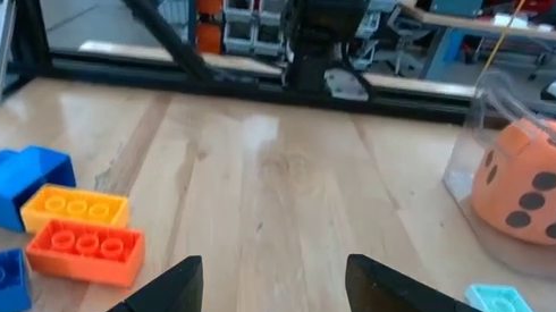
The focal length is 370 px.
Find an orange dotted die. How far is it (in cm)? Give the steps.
Location: (535, 197)
Opposite edges: (535, 124), (535, 243)
Apparent size = 243 - 124 = 119 px
Actual size ≈ 9.7 cm
Distance from the camera = focal length · actual size / apparent size = 370 · 9.7 / 119 = 30.2 cm
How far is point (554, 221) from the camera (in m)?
0.285
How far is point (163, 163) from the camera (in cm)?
35.2
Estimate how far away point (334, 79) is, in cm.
51.2
